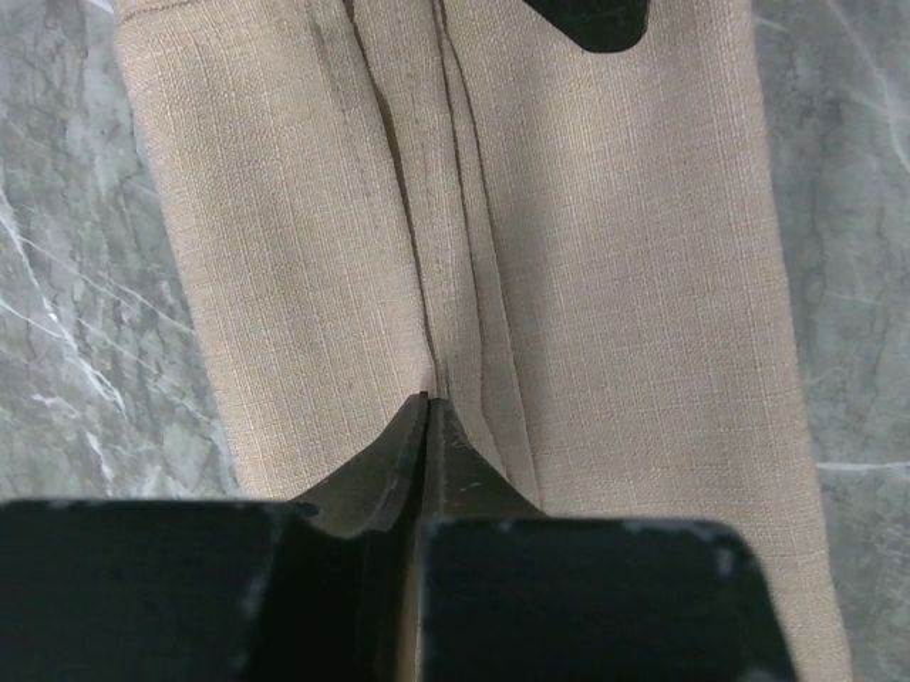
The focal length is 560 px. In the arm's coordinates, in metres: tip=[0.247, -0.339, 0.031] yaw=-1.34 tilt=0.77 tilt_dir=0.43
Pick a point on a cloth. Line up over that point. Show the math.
Cloth: at (421, 195)
Spot straight below the gripper: (441, 400)
Offset right in the image: about -0.004 m
Offset up in the image: about 0.056 m
Image right, in the arm's axes = (cos(yaw), sin(yaw)) = (cos(-1.34), sin(-1.34)) = (0.229, -0.973)
Image up, in the arm's axes = (-sin(yaw), cos(yaw)) = (0.973, 0.229)
Move = offset right * image right + offset up * image up = -0.004 * (0.229, -0.973) + 0.056 * (0.973, 0.229) = (0.054, 0.017) m
Goal = tip + move = (0.247, -0.339) + (0.054, 0.017) = (0.301, -0.322) m
Distance to move = sqrt(0.054^2 + 0.017^2) = 0.057 m
Already lined up (within 0.02 m)? 0.057 >= 0.02, so no
